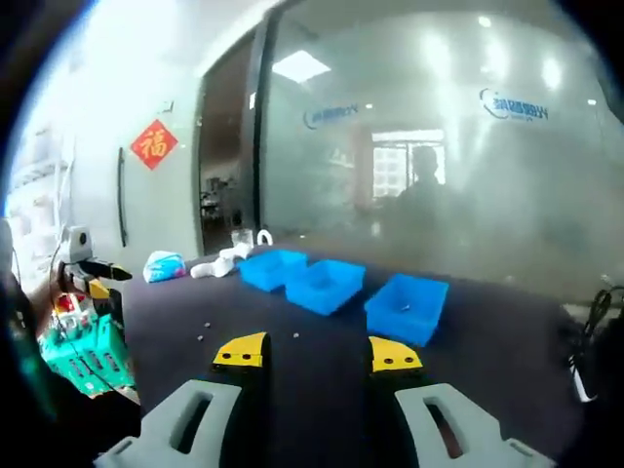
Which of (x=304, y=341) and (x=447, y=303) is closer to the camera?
(x=304, y=341)

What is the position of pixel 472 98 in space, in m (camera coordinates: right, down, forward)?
(0.422, -0.400, 0.361)

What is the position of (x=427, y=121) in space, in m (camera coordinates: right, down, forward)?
(0.302, -0.345, 0.469)

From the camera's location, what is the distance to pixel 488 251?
1.454 ft

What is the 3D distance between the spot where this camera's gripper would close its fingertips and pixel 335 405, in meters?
0.142

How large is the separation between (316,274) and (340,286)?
122mm

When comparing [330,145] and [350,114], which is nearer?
[350,114]

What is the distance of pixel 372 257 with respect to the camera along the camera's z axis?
26.86 inches

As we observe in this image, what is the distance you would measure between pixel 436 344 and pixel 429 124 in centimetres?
55.5

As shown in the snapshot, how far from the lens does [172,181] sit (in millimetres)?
1326

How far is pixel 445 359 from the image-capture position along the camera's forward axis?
22.7 centimetres

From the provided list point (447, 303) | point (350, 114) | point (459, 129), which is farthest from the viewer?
point (350, 114)

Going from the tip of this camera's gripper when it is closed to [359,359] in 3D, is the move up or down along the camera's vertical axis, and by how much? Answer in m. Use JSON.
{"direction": "down", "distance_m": 0.113}

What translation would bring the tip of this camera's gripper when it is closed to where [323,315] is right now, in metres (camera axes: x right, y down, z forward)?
(-0.010, 0.086, 0.246)

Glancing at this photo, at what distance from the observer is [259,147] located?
0.907 metres

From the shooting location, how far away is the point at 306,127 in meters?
0.729

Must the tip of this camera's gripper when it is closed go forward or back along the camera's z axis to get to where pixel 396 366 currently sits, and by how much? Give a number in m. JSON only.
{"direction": "back", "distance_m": 0.057}

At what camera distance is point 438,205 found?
51.6cm

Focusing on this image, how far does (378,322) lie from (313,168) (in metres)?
0.615

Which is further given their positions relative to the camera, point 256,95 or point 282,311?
point 256,95

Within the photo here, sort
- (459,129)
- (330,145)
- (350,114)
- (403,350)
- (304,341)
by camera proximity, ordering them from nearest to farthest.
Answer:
(403,350), (304,341), (459,129), (350,114), (330,145)

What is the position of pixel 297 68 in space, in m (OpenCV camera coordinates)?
(-0.111, -0.770, 0.682)

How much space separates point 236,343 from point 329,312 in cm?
30.5

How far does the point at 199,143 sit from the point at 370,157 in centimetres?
157.6

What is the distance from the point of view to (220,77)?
43.89 inches

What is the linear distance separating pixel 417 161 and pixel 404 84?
0.263 meters

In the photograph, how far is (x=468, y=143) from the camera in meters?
0.415
